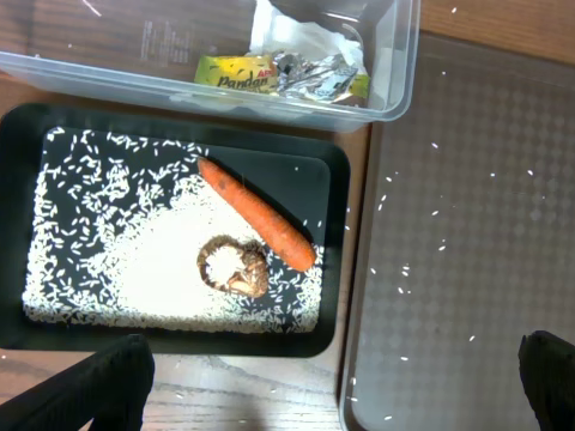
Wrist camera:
**Question:** How far apart sideways are the gripper tips and the shallow black rectangular tray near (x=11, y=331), and in what direction, in inches? Leave out the unit. Positive means left.
**Answer:** +11

**Question:** Would moving the gripper 5 in in its pointing direction leave it still before the shallow black rectangular tray?
**Answer:** yes

